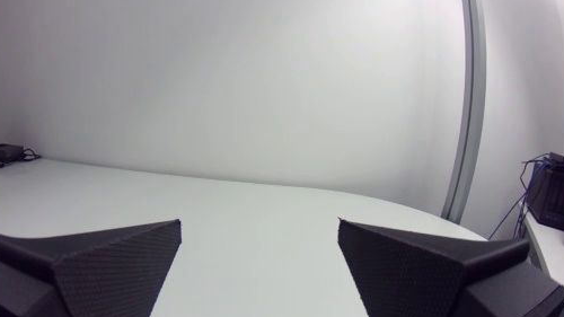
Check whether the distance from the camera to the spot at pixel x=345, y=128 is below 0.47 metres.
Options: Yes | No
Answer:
No
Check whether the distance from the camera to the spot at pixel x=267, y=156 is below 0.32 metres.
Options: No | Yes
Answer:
No
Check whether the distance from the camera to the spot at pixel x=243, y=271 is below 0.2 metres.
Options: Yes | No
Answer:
No
